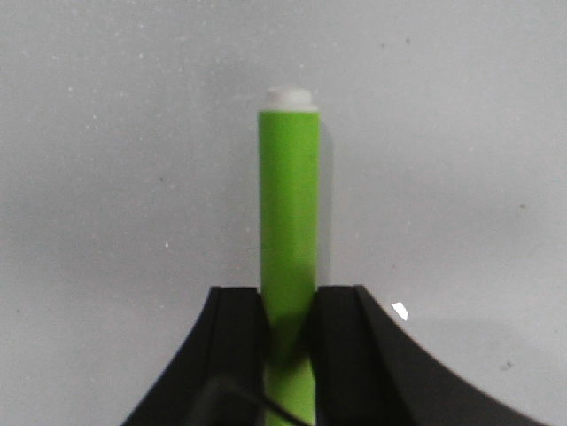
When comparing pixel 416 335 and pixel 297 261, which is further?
pixel 416 335

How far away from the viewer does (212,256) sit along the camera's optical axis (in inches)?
5.02

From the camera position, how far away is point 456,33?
0.372 feet

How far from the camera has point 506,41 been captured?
11.3 cm

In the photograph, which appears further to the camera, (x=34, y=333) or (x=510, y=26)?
(x=34, y=333)

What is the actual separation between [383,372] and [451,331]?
0.188ft

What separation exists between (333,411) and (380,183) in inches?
2.53

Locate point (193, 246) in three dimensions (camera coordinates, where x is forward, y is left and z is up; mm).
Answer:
(127, 25, -13)

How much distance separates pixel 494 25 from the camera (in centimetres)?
11.3

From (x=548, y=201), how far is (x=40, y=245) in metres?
0.14

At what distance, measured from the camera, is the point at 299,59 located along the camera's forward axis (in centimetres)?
11.6

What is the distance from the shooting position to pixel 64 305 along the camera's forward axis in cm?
13.2

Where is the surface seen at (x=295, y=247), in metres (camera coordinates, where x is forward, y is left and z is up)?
(0.103, -0.004, -0.010)

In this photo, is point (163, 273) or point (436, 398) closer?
point (436, 398)

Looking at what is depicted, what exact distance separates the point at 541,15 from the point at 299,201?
0.08m

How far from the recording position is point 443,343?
5.09 inches

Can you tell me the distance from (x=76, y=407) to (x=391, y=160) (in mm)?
123

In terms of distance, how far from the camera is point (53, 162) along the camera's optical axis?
12.5 cm

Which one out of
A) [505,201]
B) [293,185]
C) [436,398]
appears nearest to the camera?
[436,398]

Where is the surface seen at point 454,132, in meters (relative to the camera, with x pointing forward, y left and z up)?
(0.118, -0.047, 0.019)

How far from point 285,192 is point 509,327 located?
8.0cm

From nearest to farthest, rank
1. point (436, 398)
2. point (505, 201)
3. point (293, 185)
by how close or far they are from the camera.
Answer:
point (436, 398), point (293, 185), point (505, 201)

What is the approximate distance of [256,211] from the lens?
12.4cm
